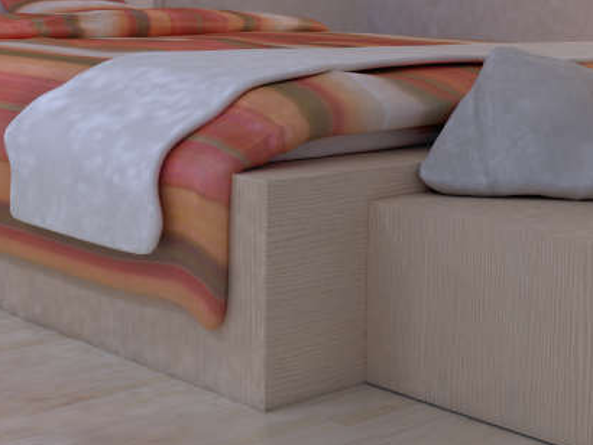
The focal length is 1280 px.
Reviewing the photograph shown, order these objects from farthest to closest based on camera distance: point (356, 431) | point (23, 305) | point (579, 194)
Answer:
1. point (23, 305)
2. point (579, 194)
3. point (356, 431)

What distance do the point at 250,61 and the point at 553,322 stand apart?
808 mm

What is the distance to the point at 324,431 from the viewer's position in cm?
193

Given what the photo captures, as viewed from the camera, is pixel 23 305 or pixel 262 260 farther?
pixel 23 305

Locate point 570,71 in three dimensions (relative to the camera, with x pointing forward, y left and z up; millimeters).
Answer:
(2341, -509, 280)

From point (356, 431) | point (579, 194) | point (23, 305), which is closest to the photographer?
point (356, 431)

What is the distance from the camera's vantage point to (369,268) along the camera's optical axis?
6.92 feet

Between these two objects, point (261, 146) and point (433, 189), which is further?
point (433, 189)

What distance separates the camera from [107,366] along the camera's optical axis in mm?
2254

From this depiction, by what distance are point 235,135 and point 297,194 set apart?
152 mm

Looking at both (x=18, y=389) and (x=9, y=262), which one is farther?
(x=9, y=262)

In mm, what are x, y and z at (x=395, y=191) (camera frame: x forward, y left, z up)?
(2132, -165, 52)

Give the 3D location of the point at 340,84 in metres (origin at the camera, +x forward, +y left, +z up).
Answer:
(2.21, -0.08, 0.24)

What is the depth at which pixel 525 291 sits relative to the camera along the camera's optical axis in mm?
1863

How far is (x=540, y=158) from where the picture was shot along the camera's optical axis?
2100mm

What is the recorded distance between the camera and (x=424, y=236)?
6.58 feet

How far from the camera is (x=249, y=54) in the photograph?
2436 millimetres

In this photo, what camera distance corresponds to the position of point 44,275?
2483 millimetres

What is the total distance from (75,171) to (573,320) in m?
0.90

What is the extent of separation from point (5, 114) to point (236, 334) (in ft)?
2.55

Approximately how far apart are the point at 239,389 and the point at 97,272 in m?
0.38

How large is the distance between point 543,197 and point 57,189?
84 centimetres

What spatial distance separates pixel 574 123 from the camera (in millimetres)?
2161
